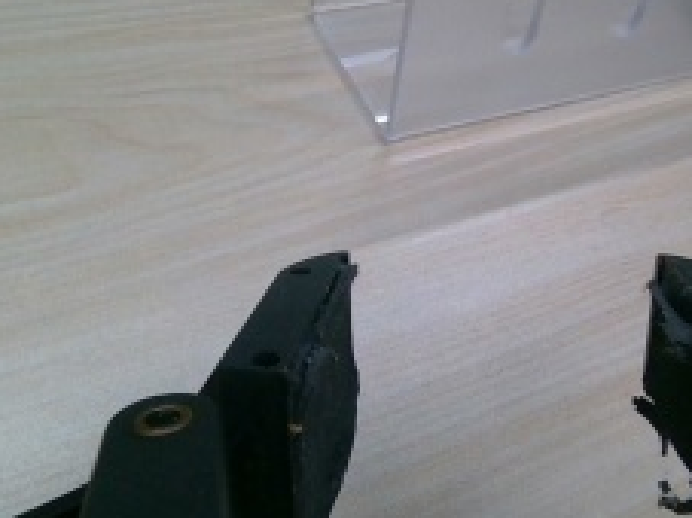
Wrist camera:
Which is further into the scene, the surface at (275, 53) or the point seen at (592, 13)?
The surface at (275, 53).
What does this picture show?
It shows an open black gripper above a light wood-grain surface, with a transparent plastic object partly in view beyond it.
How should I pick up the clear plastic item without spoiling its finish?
Hold it gently by its edges with clean, soft grips so you don't scratch or smudge the clear surface.
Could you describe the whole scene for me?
A pale surface with a wood-grain pattern fills most of the view, and part of a clear plastic object with straight edges sits on it at the top. Two black gripper fingers reach in from the bottom and the right, spread apart with nothing between them. The finger on the right looks worn, with ragged bits along its edge.
